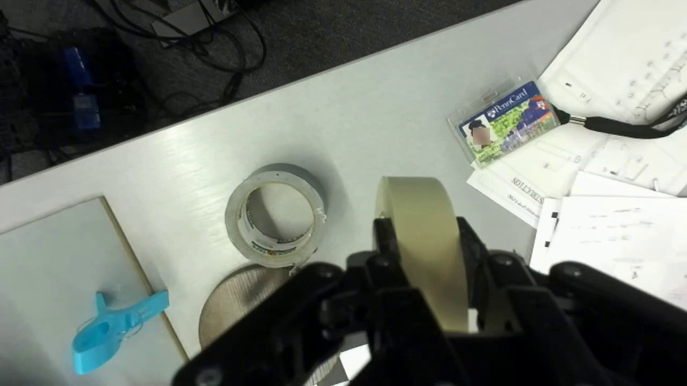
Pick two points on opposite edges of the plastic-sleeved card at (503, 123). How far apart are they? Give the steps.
True size ~ 5.7 cm
Opposite edges: (492, 101), (517, 148)
Size in pixels = sqrt((517 - 492)**2 + (148 - 101)**2) = 53 px
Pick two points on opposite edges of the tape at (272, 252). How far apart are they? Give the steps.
True size ~ 10.1 cm
Opposite edges: (225, 215), (326, 215)
Size in pixels = 326 - 225 = 101 px
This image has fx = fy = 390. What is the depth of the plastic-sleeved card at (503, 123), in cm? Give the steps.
Distance = focal length * true size / size in pixels = 390 * 5.7 / 53 = 41.9 cm
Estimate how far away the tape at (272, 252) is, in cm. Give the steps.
Distance = focal length * true size / size in pixels = 390 * 10.1 / 101 = 39.0 cm
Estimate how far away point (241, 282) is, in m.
0.456
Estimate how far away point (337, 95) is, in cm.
41.6
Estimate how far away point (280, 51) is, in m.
1.138
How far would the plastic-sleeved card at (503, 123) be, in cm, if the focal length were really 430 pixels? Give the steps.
Distance = focal length * true size / size in pixels = 430 * 5.7 / 53 = 46.2 cm
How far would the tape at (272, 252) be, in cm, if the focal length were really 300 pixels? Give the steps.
Distance = focal length * true size / size in pixels = 300 * 10.1 / 101 = 30.0 cm
